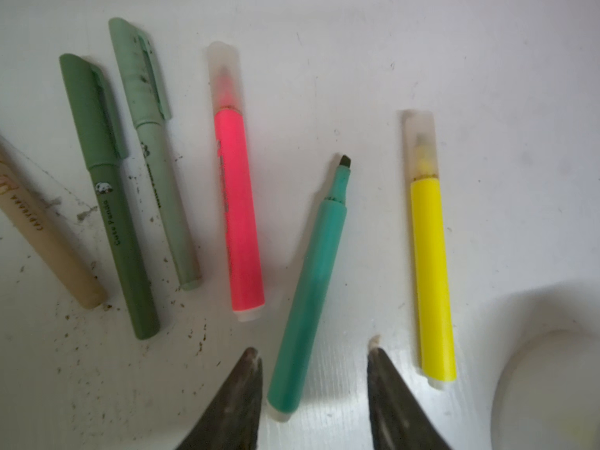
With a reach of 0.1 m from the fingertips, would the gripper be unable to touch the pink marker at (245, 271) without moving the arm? nope
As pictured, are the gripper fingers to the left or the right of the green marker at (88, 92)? right
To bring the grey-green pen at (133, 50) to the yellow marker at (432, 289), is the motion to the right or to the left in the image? right
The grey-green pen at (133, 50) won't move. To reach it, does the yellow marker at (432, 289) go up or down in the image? up
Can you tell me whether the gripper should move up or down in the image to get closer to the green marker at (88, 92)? up
